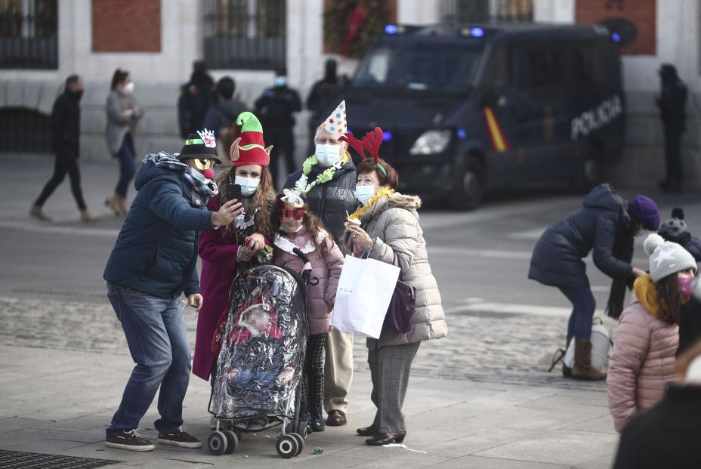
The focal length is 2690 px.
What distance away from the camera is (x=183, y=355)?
44.2 feet

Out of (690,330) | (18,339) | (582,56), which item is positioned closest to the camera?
(690,330)

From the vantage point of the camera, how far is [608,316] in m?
17.0

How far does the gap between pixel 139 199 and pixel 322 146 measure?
73.7 inches

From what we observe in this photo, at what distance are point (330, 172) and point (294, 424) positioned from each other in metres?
1.94

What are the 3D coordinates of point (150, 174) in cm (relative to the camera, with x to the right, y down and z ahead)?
(-96, -29, 1295)

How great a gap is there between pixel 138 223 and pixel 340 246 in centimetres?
191

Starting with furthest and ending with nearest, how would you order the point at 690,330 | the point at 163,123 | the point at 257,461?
the point at 163,123
the point at 257,461
the point at 690,330

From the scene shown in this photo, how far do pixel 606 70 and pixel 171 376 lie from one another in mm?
26794

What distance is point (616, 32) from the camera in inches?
1649

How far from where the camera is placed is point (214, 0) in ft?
162

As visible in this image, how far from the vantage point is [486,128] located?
35371mm

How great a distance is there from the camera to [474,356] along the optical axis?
18.8 meters

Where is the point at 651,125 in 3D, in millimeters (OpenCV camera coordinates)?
(4685, -1693, 41802)

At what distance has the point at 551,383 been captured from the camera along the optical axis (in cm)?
1712

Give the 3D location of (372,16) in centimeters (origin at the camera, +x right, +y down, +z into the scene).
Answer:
(36, -368, 4532)

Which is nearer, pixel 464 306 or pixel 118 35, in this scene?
pixel 464 306

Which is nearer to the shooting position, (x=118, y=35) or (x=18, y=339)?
(x=18, y=339)

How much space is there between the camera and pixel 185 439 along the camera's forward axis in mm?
13406

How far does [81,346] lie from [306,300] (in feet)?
19.3

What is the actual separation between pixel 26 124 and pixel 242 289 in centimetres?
3921

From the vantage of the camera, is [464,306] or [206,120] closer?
[464,306]

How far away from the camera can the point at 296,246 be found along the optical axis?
13536 mm
